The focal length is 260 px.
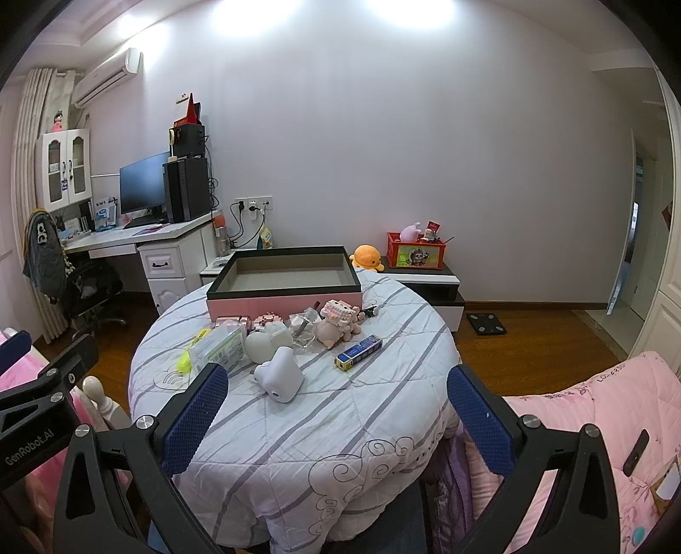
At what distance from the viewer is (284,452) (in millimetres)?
232

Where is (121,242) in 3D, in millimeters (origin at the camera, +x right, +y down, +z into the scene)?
(-1245, -289, 1126)

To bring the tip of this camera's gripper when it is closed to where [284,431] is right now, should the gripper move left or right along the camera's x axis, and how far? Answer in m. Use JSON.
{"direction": "left", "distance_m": 0.057}

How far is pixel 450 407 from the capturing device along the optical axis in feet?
1.016

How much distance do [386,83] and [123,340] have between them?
2.458 meters

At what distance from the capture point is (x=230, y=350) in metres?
0.333

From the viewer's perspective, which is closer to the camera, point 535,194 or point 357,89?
point 357,89

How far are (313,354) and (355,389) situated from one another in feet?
0.304

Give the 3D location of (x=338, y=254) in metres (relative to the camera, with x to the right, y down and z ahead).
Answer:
(0.007, -0.096, 0.664)

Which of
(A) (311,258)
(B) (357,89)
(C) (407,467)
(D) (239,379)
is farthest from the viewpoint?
(B) (357,89)

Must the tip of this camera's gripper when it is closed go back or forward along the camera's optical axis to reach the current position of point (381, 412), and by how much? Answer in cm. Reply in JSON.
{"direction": "forward", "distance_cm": 15.1}

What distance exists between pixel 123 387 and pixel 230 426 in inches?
55.47

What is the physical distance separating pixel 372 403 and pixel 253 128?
1.659 metres

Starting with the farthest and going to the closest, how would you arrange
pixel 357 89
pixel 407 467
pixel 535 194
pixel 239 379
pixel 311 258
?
pixel 535 194, pixel 357 89, pixel 311 258, pixel 239 379, pixel 407 467

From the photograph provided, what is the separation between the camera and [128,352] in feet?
4.330

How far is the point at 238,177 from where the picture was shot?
4.903ft

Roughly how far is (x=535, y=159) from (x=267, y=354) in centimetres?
209.7

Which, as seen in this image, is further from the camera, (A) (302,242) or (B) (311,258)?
(A) (302,242)

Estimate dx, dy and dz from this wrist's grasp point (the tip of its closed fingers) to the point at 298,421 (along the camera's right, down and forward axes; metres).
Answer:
(-0.043, 0.110, 0.140)

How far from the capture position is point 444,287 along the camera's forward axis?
138.5 centimetres

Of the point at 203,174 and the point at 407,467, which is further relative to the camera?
the point at 203,174

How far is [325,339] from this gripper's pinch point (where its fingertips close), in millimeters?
272

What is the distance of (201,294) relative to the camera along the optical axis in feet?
1.789

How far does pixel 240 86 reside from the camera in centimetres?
121.4

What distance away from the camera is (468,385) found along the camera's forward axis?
0.295ft

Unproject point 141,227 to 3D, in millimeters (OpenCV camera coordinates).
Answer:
(-1257, -417, 1323)

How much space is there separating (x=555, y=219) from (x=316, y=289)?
2.130 metres
